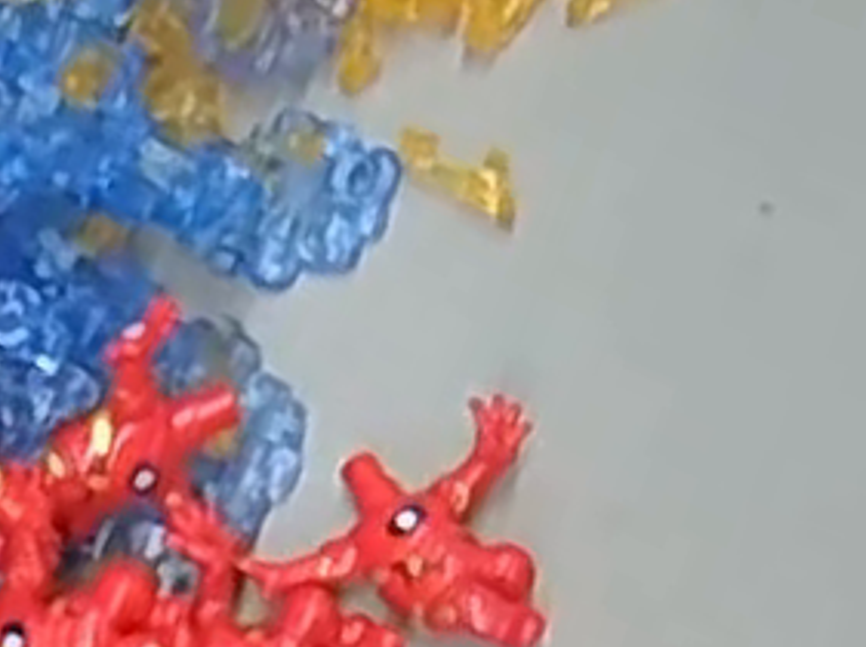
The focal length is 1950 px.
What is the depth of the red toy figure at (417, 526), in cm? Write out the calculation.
Edge pixels: (247, 566), (535, 566)
Real span: about 4.5 cm
Span in the image = 535 - 247 = 288 px
Distance = focal length * real span / span in the image = 1950 * 4.5 / 288 = 30.5 cm
